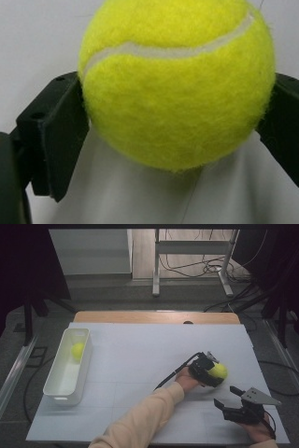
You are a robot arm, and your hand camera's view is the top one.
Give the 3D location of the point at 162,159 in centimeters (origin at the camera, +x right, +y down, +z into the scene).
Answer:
(0.4, 1.3, 7.2)

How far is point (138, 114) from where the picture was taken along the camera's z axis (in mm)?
63

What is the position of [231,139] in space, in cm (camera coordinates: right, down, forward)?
(2.2, 0.8, 7.1)

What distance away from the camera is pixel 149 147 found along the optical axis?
0.07 metres

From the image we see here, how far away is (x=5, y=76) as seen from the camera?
122 mm

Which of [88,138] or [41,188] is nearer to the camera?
[41,188]

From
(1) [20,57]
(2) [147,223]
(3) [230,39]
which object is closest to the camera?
(3) [230,39]

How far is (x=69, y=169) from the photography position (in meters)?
0.08

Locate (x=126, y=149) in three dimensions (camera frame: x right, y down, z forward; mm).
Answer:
(-6, 11, 75)

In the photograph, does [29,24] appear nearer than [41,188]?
No

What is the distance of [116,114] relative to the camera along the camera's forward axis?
0.07 m

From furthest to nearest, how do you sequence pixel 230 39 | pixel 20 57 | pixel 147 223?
pixel 20 57 > pixel 147 223 > pixel 230 39

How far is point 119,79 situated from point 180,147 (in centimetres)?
2.3

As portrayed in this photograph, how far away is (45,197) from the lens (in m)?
0.10

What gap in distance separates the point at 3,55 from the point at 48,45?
0.02 metres

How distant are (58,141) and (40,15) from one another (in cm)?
9.5

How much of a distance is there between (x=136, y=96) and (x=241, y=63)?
0.085ft

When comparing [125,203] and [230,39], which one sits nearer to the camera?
[230,39]

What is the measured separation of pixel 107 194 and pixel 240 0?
3.31 inches

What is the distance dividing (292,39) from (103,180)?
143 millimetres

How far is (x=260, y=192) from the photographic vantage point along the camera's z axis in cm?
11.7

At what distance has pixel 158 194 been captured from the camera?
0.11 metres

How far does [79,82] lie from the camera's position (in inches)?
3.62
